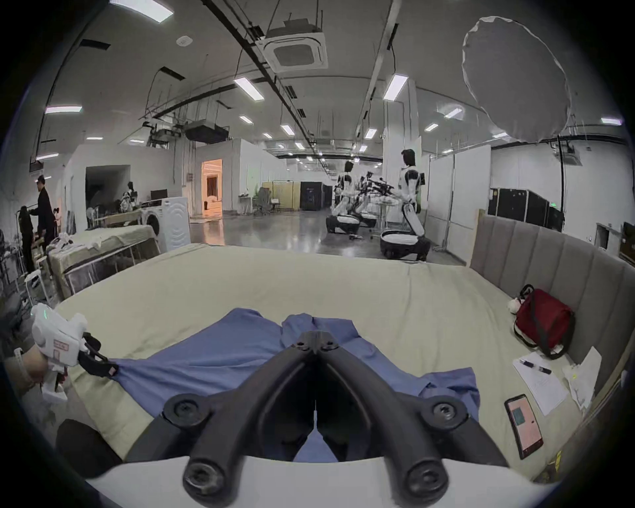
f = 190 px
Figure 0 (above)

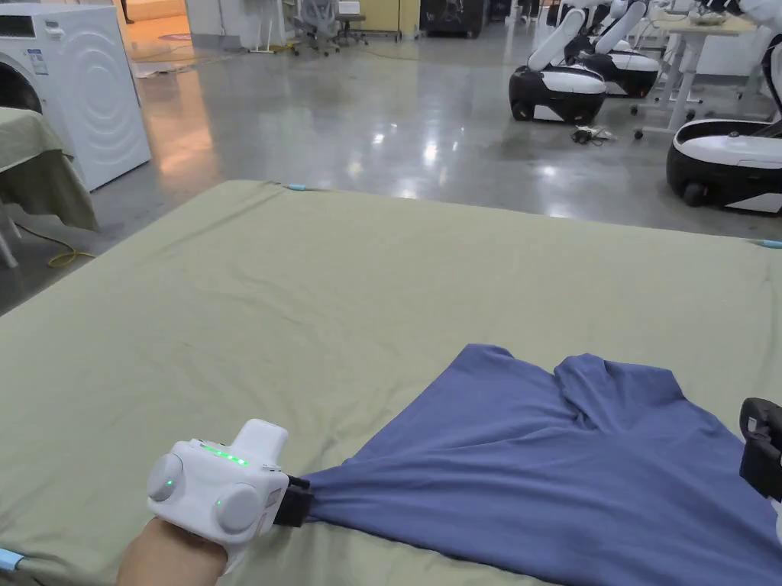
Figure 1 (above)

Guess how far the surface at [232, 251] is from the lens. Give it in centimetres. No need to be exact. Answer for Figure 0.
107 cm
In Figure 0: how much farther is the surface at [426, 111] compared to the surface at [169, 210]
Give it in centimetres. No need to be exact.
305 cm
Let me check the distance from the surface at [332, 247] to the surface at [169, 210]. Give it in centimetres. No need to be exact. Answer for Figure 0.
258 cm
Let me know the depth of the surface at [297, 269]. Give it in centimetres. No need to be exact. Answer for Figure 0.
87 cm
